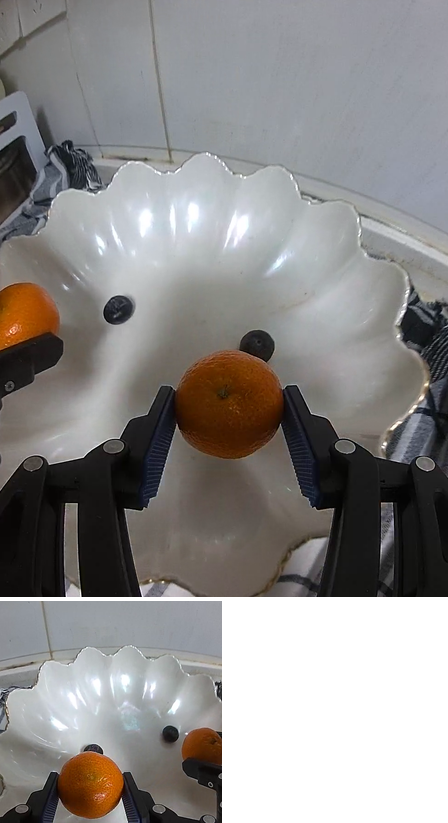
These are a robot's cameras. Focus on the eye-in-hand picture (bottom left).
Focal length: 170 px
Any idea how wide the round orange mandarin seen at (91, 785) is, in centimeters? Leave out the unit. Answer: 4.2
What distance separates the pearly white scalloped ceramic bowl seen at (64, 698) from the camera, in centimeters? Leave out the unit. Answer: 21.1
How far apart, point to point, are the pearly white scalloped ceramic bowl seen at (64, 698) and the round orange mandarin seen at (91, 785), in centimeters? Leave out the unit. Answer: 14.0
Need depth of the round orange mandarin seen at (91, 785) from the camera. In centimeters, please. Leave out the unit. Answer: 9.4
